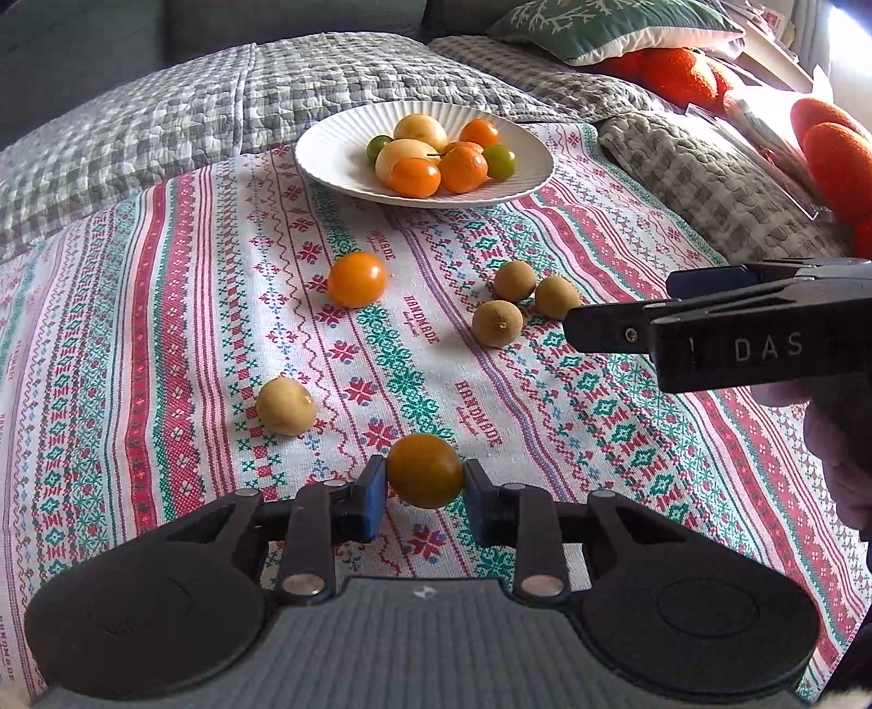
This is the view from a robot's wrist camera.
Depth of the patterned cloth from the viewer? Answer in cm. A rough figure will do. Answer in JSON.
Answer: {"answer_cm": 20}
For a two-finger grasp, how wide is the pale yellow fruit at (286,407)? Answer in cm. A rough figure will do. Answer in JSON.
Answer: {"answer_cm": 3}
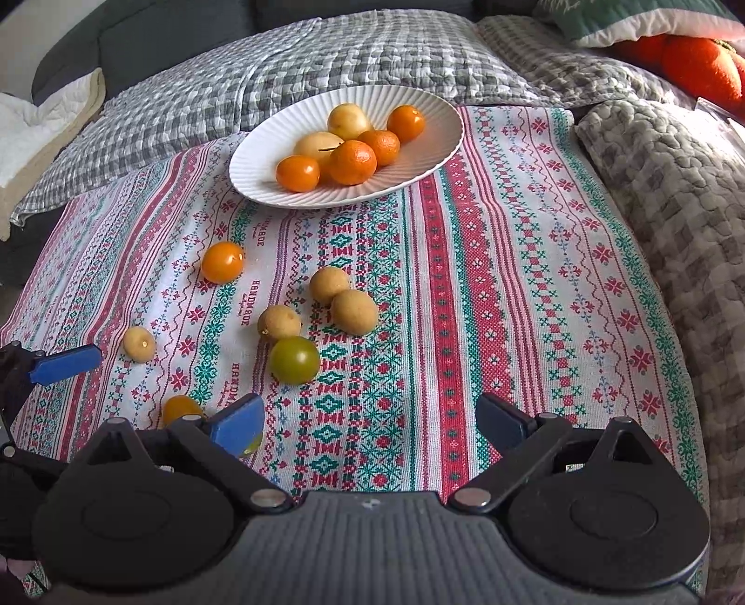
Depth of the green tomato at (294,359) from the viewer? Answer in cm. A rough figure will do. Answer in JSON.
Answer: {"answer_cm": 19}
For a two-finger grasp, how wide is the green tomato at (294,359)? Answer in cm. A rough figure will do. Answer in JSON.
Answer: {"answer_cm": 3}
